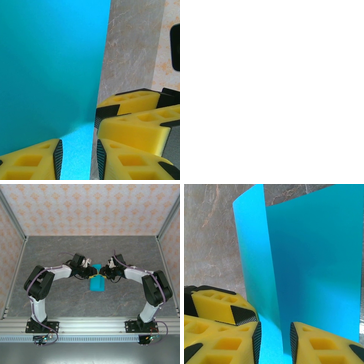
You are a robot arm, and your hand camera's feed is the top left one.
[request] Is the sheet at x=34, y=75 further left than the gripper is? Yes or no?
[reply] yes
